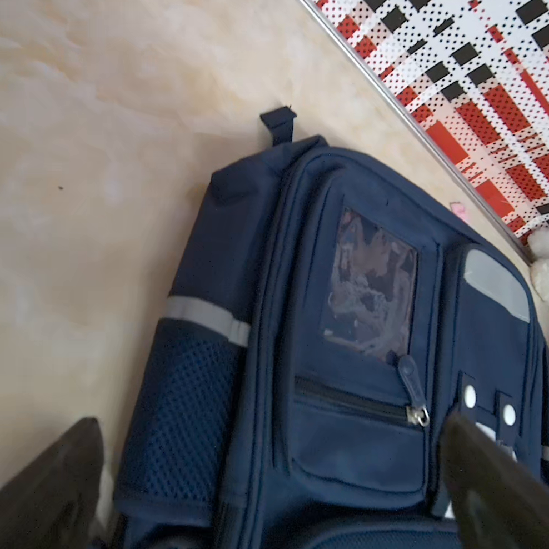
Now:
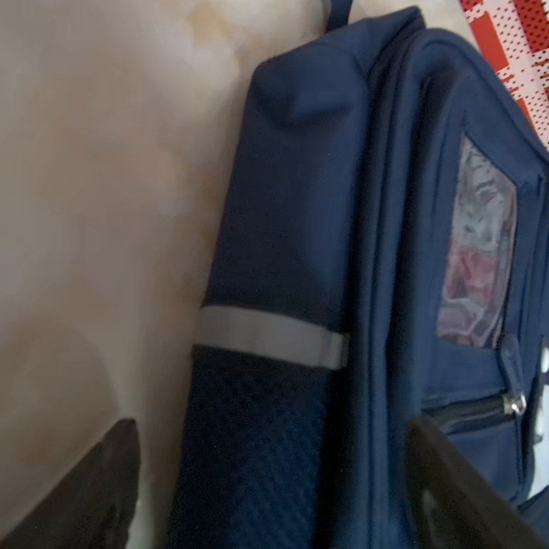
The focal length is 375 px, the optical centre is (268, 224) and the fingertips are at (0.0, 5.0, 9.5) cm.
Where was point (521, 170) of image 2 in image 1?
[413, 235]
